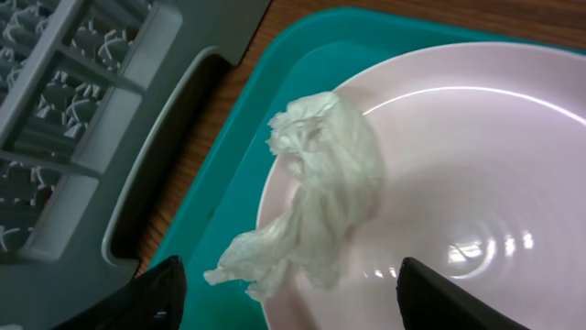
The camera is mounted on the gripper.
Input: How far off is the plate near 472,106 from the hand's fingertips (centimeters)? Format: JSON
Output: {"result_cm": 12}
